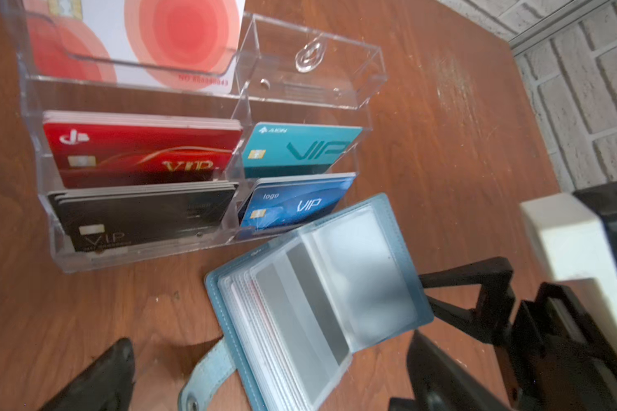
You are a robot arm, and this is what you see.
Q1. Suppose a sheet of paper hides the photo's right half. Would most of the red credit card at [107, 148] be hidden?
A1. no

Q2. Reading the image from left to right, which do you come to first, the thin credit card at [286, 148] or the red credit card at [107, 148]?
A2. the red credit card

